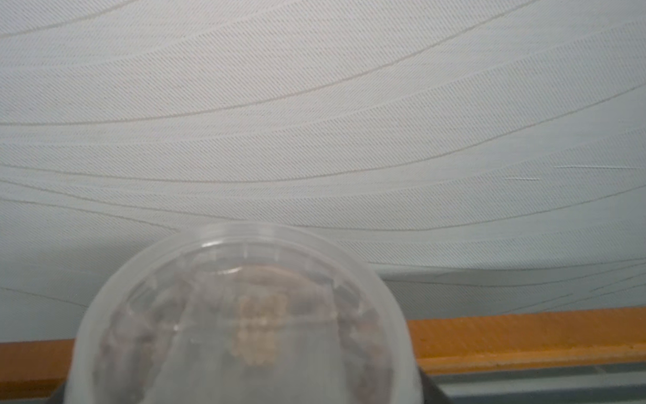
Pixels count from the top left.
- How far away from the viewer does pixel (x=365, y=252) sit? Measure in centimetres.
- The depth is 40.9 centimetres.
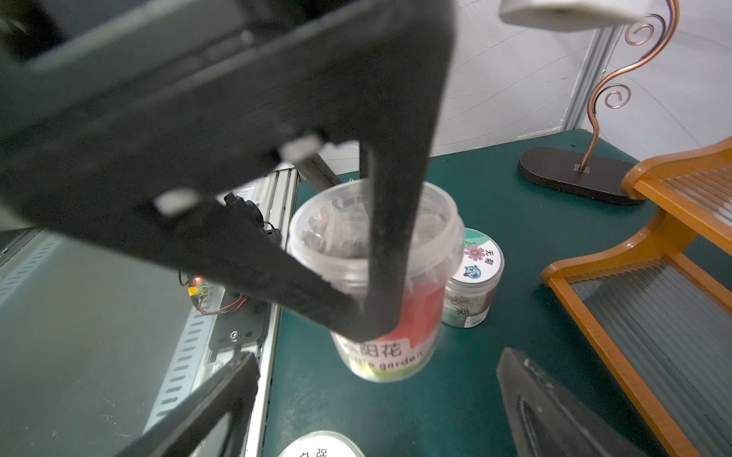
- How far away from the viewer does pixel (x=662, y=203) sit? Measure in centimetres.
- The depth is 23.6 centimetres.
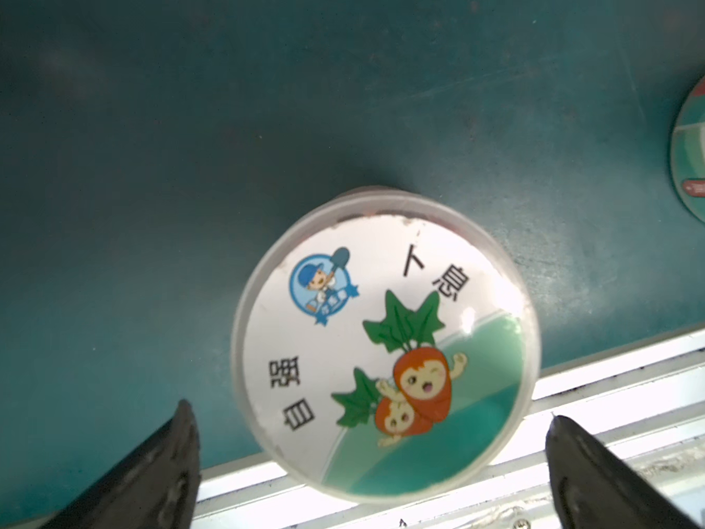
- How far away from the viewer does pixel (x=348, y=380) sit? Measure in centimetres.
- The depth is 9.3 centimetres.
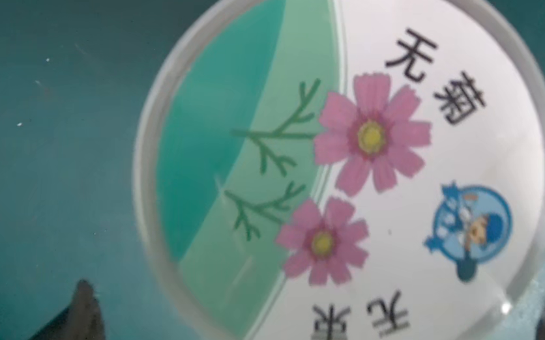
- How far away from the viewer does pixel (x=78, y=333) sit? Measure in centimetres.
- The depth is 9.7 centimetres.
